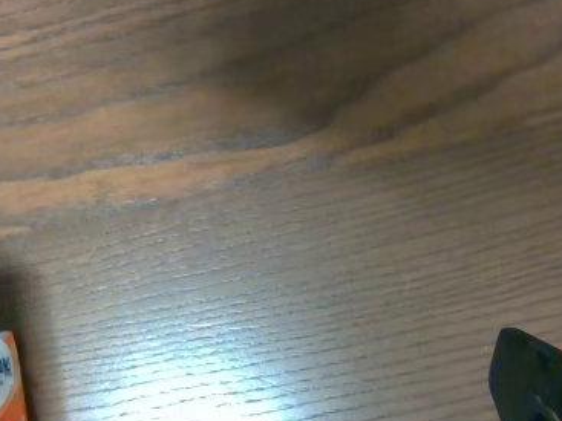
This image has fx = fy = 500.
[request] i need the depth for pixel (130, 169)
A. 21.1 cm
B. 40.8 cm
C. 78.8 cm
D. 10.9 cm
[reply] A
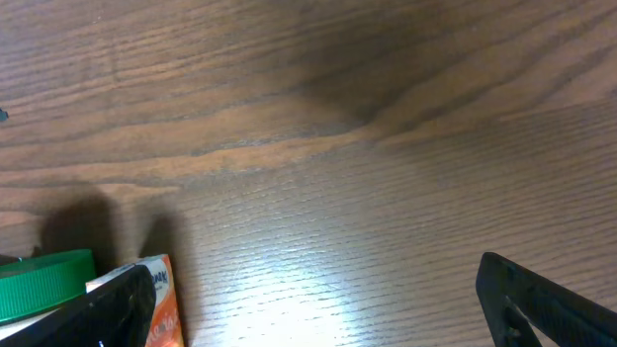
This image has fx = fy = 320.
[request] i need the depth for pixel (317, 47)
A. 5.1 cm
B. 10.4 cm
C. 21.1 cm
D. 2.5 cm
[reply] C
